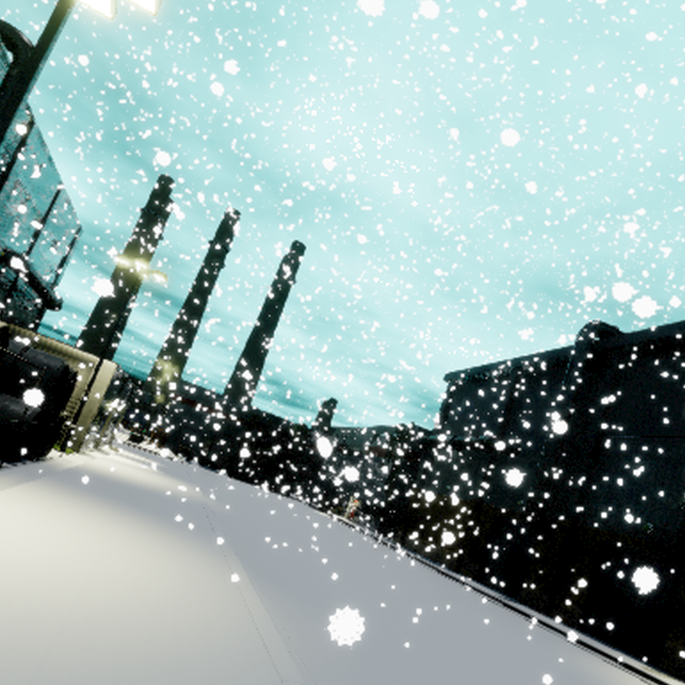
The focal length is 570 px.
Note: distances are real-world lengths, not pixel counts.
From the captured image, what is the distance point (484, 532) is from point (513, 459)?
206 inches

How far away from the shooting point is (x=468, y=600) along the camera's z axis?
24.4 metres

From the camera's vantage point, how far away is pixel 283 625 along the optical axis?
10.1 m

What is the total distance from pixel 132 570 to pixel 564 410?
26718 mm

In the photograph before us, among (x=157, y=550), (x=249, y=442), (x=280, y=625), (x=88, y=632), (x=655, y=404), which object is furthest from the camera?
(x=249, y=442)

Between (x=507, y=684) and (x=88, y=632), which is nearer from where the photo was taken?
(x=88, y=632)

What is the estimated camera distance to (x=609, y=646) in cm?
2238

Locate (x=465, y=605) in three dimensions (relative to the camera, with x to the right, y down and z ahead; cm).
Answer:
(513, 1098, 2203)

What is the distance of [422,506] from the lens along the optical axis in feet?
151

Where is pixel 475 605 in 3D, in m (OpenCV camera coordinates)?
(5.90, 11.62, 23.28)

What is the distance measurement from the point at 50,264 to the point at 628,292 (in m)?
47.4

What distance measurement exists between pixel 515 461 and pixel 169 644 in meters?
33.0

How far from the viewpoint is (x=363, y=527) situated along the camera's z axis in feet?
181

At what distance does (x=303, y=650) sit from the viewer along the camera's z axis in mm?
8904

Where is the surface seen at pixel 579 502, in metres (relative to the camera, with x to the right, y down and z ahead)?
(12.67, 8.60, 28.52)

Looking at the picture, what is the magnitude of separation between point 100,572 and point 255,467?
65312 millimetres

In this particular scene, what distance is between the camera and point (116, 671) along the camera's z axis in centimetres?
539

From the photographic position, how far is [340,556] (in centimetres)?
2491

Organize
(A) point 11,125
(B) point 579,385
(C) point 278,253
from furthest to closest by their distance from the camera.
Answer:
(B) point 579,385 > (C) point 278,253 > (A) point 11,125

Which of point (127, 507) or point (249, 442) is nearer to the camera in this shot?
point (127, 507)

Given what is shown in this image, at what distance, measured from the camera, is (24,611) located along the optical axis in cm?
621

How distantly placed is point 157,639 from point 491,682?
7.61 metres

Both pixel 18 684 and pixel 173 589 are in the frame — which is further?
pixel 173 589
